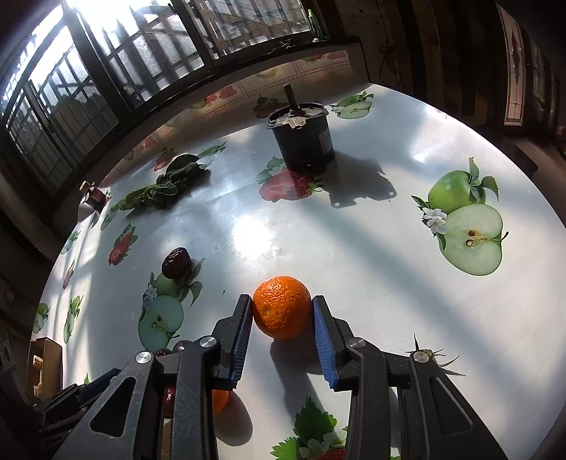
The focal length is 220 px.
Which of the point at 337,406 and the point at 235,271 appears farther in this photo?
the point at 235,271

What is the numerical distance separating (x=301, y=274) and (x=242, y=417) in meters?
0.103

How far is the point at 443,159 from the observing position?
0.144m

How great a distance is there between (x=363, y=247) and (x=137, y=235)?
0.289 metres

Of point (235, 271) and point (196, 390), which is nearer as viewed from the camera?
point (196, 390)

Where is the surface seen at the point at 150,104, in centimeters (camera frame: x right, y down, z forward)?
(-74.7, -80.9, 89.2)

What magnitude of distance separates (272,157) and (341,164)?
0.092m

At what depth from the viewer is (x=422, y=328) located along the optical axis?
9.7 centimetres

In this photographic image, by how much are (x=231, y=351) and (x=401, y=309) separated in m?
0.097

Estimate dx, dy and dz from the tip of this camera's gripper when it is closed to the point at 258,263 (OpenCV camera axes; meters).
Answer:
(-0.017, -0.022, 0.035)

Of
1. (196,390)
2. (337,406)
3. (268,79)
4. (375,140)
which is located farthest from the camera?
(268,79)

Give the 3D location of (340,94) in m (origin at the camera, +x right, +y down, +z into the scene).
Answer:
(0.112, -0.274, 0.317)

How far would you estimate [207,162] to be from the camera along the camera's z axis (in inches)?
12.41

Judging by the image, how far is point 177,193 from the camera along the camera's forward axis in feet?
0.915

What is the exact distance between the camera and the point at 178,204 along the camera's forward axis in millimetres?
266

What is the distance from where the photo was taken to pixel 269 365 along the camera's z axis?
0.378 feet

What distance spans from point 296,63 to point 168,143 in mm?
344

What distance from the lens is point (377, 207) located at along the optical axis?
158 millimetres

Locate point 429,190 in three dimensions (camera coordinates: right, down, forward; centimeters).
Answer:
(12.5, -4.5, 14.6)

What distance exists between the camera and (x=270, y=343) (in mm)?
124

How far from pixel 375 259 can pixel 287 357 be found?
3.28 inches

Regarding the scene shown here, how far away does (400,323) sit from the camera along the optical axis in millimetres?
104

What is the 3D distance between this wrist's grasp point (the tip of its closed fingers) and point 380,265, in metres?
0.068

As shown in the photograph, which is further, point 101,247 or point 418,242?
point 101,247

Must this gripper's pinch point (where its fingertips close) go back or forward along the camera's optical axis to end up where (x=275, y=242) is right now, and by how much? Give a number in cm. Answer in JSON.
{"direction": "forward", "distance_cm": 4.2}

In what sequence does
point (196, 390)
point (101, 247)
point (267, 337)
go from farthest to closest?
1. point (101, 247)
2. point (267, 337)
3. point (196, 390)

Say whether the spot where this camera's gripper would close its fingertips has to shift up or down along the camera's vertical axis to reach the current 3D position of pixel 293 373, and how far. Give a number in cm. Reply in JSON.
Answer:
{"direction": "down", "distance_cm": 3.7}
